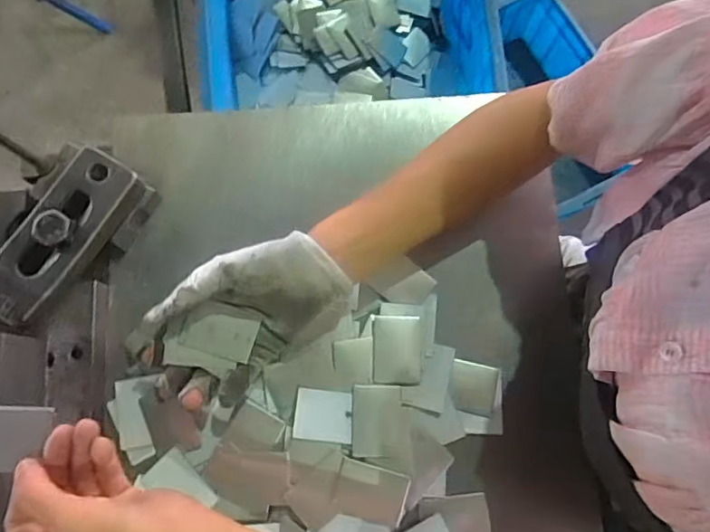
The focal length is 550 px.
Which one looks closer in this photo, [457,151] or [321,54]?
[457,151]

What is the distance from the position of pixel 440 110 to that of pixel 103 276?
295mm

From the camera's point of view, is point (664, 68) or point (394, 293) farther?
point (394, 293)

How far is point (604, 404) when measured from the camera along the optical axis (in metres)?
0.30

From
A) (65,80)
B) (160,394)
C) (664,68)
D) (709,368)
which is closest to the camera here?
(709,368)

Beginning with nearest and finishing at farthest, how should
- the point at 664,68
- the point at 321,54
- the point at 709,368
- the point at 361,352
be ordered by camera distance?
the point at 709,368 → the point at 664,68 → the point at 361,352 → the point at 321,54

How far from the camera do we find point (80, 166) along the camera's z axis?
391mm

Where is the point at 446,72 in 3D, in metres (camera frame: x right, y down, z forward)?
(0.119, -0.250, 0.711)

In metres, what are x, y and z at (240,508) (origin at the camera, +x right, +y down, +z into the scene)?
(-0.078, 0.166, 0.376)

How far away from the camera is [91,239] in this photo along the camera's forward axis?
0.39m

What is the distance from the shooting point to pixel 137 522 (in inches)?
10.98

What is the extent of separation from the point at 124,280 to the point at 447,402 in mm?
258

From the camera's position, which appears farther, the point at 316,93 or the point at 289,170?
the point at 316,93

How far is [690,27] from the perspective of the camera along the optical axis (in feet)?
0.90

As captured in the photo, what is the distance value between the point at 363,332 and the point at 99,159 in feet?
0.75

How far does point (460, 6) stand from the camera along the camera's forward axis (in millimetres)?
701

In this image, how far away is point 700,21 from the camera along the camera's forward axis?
271mm

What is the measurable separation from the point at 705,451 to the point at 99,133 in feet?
4.50

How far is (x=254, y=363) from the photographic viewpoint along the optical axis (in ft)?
1.24

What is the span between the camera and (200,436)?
0.39 m

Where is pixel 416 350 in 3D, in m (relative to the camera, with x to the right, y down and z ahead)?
(0.045, 0.062, 0.403)

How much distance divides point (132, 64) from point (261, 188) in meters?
1.12

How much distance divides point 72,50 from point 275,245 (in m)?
1.27
